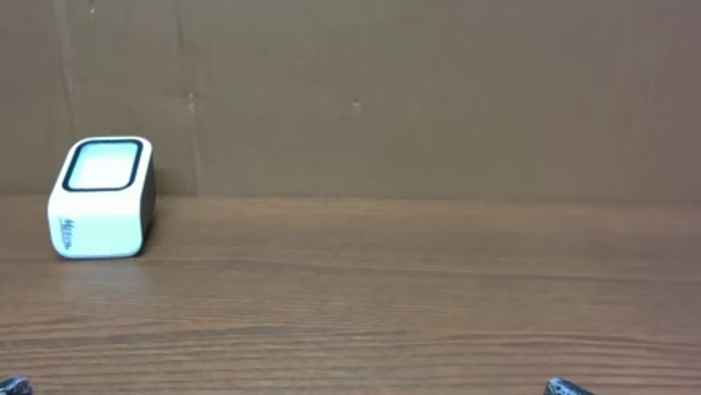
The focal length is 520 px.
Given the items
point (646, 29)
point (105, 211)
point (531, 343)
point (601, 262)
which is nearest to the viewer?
point (531, 343)

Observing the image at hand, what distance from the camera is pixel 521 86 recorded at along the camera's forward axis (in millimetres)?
588

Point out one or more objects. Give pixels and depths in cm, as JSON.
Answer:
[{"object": "scanner", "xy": [102, 198], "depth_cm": 46.8}]

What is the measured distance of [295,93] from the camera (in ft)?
1.920

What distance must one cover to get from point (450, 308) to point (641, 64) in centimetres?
34.8

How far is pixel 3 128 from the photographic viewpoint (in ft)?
1.952

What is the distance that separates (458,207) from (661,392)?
0.297 meters

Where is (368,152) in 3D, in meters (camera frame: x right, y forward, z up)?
(0.019, 0.614, 0.052)

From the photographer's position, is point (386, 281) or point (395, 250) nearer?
point (386, 281)

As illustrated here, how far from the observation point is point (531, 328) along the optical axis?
41.5cm

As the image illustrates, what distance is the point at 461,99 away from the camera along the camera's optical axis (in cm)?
59.3

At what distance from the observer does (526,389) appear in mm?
354

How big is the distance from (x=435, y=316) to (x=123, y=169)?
12.99 inches

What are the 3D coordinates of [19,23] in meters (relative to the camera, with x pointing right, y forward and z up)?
(-0.374, 0.548, 0.199)

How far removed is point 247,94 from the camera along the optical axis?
0.585m

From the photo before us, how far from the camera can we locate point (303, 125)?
1.970 feet

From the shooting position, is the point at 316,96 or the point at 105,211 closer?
the point at 105,211

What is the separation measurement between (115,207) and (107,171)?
0.053m
